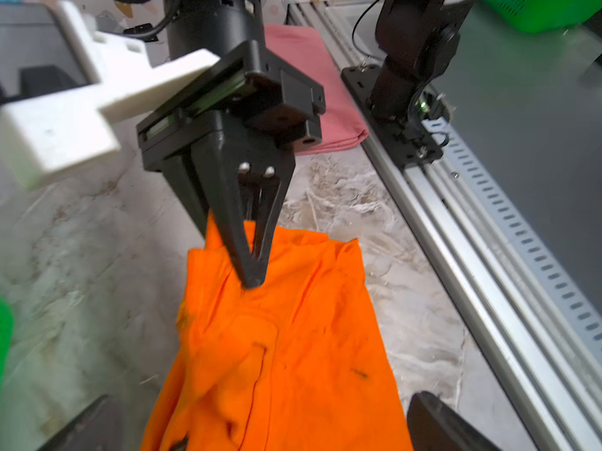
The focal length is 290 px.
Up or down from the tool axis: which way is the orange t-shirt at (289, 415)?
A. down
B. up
A

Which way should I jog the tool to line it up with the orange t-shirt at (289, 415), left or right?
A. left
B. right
B

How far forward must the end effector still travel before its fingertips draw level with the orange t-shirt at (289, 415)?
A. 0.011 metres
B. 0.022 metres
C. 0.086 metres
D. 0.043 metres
C

